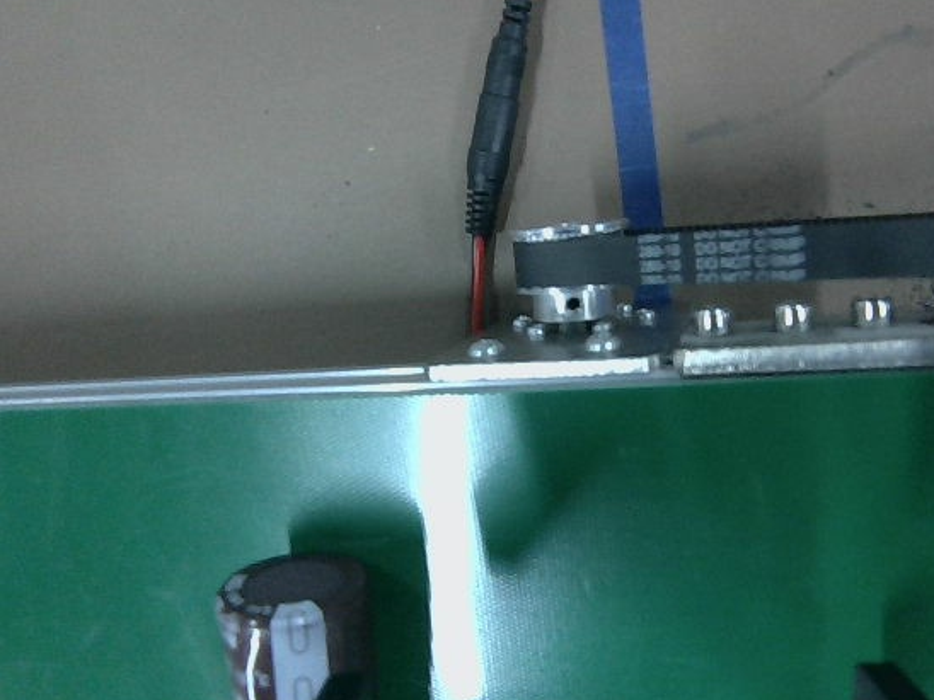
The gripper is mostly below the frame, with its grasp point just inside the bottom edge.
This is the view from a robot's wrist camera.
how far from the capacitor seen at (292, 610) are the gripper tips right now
The Euclidean distance from the gripper fingertips to the capacitor seen at (292, 610) is 6.5 centimetres.
